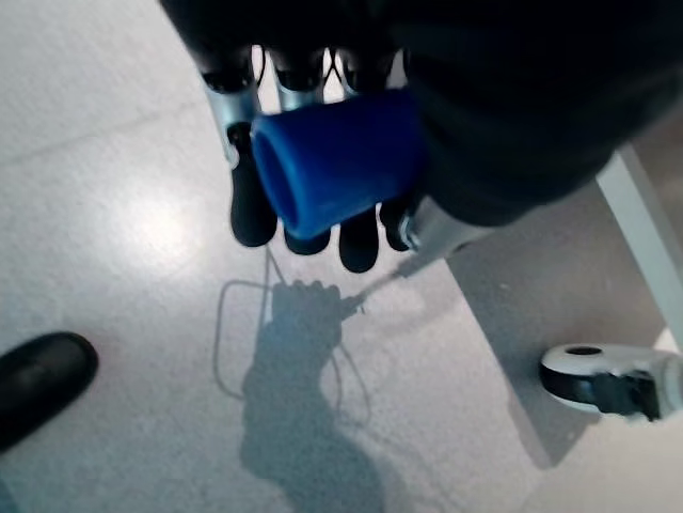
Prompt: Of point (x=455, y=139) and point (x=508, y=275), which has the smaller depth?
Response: Should be point (x=455, y=139).

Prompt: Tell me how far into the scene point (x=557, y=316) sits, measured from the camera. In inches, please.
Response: 20 inches.

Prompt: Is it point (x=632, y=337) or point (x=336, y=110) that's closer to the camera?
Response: Point (x=336, y=110).

